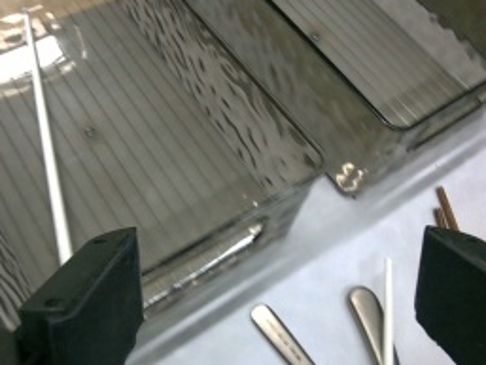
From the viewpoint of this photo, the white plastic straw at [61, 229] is 24.0 centimetres away.
